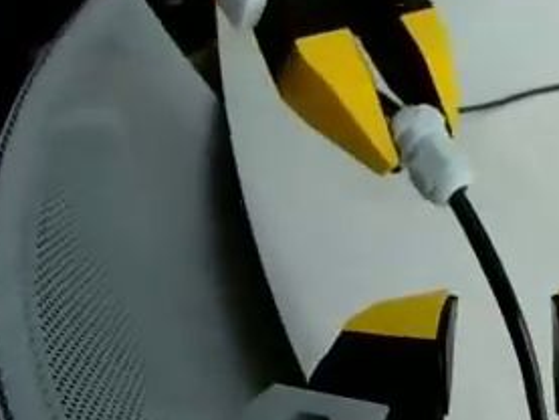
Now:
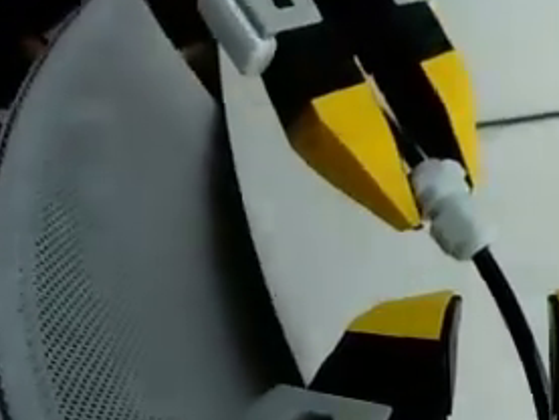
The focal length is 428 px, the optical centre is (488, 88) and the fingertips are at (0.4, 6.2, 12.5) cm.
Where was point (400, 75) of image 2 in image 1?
[382, 29]
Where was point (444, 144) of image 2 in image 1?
[424, 92]
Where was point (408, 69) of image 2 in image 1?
[389, 23]
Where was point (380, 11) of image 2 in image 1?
out of view
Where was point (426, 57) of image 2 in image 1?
[407, 12]
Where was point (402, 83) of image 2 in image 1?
[384, 38]
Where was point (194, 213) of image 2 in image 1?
[197, 213]
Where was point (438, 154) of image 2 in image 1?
[417, 101]
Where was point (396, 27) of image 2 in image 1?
out of view
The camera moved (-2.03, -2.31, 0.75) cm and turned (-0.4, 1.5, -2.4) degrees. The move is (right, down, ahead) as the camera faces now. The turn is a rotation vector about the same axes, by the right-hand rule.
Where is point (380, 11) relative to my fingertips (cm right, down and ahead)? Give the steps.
Match in image 1: out of view, so can't triangulate
Depth ≈ 14.4 cm
Right of the camera = (x - centre x) × depth / focal length = (380 - 488) × 14.4 / 428 = -3.6 cm
Down from the camera = (y - centre y) × depth / focal length = (11 - 88) × 14.4 / 428 = -2.6 cm
From the fingertips = (right, down, depth) - fingertips = (-3.6, -2.6, 14.4) - (0.4, 6.2, 12.5) = (-4.0, -8.8, 1.9) cm
Between the fingers? no
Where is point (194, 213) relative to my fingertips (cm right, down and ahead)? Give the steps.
Match in image 1: (197, 213)
Lens distortion: too large to triangulate
Depth ≈ 25.8 cm
Right of the camera ≈ -22.2 cm
Down from the camera ≈ 9.4 cm
From the fingertips = (right, down, depth) - fingertips = (-22.2, 9.4, 25.8) - (0.4, 6.2, 12.5) = (-22.6, 3.2, 13.3) cm
Between the fingers? no
